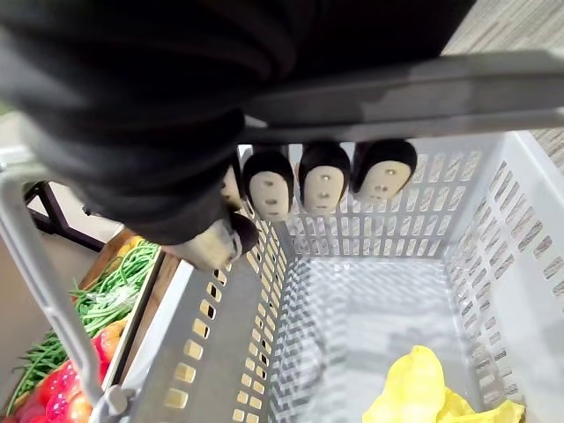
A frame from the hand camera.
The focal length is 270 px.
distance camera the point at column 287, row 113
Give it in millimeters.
Around 73 mm.
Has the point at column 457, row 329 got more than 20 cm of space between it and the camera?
Yes
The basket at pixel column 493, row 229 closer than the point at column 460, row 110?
No
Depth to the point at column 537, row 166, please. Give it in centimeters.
Its depth is about 19.3 cm.
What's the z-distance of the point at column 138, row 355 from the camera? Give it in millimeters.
Estimated at 149 mm.
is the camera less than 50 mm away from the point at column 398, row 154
No
